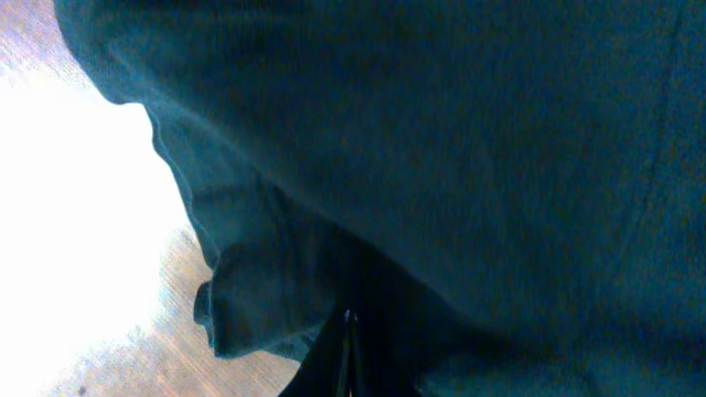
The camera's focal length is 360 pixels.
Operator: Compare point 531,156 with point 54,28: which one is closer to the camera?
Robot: Point 531,156
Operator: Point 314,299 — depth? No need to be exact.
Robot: Roughly 4 in
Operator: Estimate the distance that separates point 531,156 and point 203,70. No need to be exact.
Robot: Roughly 4 in
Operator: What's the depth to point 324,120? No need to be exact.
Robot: Roughly 4 in
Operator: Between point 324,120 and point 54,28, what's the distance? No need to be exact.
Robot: Roughly 4 in
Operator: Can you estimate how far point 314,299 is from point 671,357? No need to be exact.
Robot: Roughly 3 in
